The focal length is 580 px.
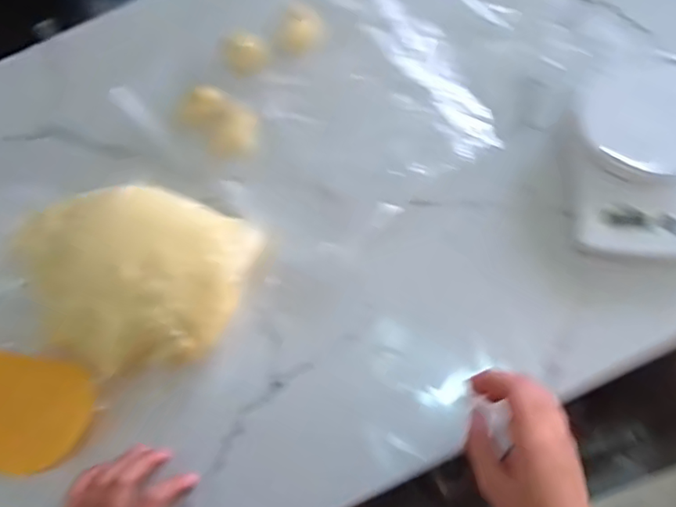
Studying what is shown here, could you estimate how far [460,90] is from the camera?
1.861ft

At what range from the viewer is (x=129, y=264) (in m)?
0.508

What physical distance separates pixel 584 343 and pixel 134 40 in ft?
1.677

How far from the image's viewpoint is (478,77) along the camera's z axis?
1.877ft

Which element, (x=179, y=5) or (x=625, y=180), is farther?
(x=179, y=5)

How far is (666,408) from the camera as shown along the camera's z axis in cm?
95.3

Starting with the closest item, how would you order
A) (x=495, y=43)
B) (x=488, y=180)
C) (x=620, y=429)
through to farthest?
(x=488, y=180) → (x=495, y=43) → (x=620, y=429)

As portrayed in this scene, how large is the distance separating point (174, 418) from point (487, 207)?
333mm

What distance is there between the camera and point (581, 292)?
481mm

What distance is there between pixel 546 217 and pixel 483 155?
8.3 centimetres

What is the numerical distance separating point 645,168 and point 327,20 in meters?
0.338

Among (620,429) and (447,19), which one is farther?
(620,429)

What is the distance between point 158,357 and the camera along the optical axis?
1.650 ft

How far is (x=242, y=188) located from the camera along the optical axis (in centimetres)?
54.8

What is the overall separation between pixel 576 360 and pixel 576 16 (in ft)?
1.143

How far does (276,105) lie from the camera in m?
0.567

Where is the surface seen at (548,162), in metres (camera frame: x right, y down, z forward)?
(0.189, -0.081, 0.510)

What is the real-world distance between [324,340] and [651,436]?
0.762 metres

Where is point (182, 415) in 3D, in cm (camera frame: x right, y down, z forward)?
(-13.2, 14.0, 50.1)

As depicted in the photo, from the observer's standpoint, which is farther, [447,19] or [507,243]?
[447,19]

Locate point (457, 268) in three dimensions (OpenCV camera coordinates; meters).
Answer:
(0.109, 0.014, 0.515)

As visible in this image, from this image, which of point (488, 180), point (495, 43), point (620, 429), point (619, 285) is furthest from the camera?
point (620, 429)

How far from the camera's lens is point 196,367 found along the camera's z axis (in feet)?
1.662
